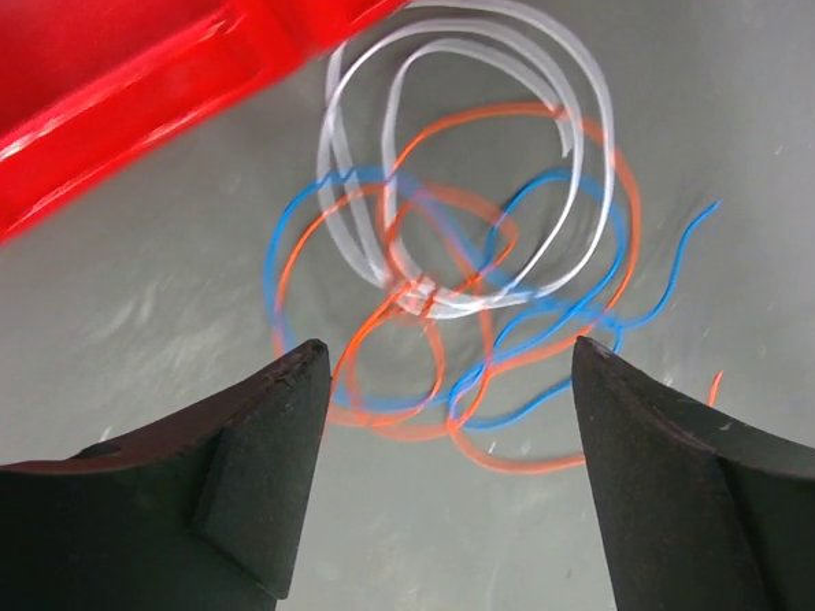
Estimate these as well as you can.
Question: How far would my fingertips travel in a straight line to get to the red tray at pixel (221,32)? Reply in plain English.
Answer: My estimate: 10.5 centimeters.

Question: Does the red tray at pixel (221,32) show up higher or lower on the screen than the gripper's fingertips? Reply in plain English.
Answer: The red tray at pixel (221,32) is higher in the image.

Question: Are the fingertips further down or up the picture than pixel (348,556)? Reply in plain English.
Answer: The fingertips are further up in the picture.

